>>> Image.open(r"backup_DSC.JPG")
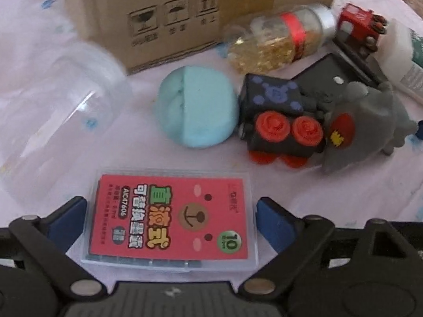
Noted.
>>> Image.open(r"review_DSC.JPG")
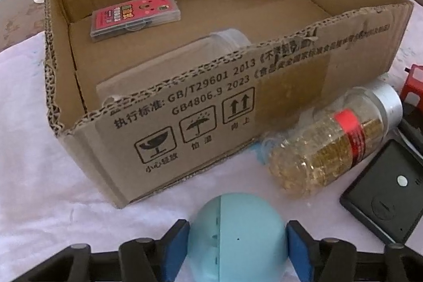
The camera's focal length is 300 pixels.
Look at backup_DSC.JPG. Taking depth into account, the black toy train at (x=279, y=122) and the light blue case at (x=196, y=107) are 4.7 cm apart.
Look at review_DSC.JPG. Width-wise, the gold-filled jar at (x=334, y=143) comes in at 3.9 cm.
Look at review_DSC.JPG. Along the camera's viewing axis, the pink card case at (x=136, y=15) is 24.8 cm out.
